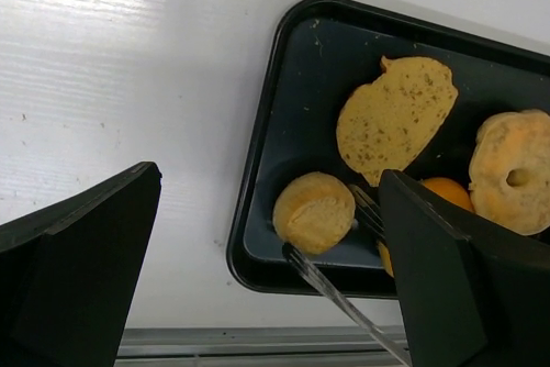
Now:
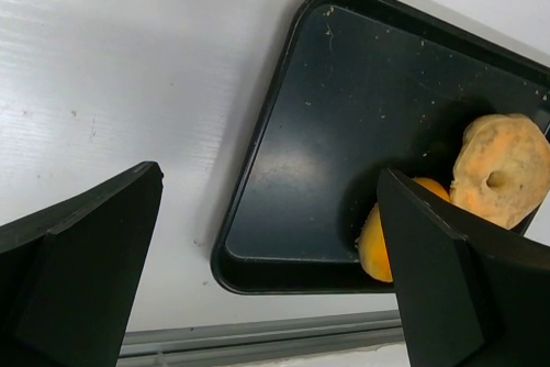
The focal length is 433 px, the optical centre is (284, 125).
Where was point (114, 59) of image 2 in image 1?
[131, 78]
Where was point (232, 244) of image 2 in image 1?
[250, 244]
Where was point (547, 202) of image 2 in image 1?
out of view
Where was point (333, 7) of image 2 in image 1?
[318, 19]
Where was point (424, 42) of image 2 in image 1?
[416, 45]
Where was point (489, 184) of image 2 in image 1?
[510, 183]
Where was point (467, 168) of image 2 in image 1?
[482, 169]
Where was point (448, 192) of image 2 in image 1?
[468, 195]
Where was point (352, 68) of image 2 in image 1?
[346, 74]
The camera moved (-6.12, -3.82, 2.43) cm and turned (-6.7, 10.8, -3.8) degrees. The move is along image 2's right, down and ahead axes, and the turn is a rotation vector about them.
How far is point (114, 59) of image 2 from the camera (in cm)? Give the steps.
Match in image 1: (131, 78)
Lens distortion: small
Without the rotation = (131, 78) rotated by (6.7, -10.8, 3.8) degrees = (32, 5)
Shift in x = 32 - 114 = -82 px
Pixels from centre = 32 - 284 = -252 px
Depth = (focal length * move right - pixels from centre * move ahead) / shift = (433 * (-6.12) - (-252) * 2.43) / (-82) = (-2649.96 - (-612.36)) / (-82) = -2037.6 / (-82) = 24.8 cm
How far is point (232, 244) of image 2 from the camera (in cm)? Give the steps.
Match in image 1: (250, 244)
Lens distortion: small
Without the rotation = (250, 244) rotated by (6.7, -10.8, 3.8) degrees = (161, 189)
Shift in x = 161 - 232 = -71 px
Pixels from centre = 161 - 284 = -123 px
Depth = (focal length * move right - pixels from centre * move ahead) / shift = (433 * (-6.12) - (-123) * 2.43) / (-71) = (-2649.96 - (-298.89)) / (-71) = -2351.07 / (-71) = 33.1 cm
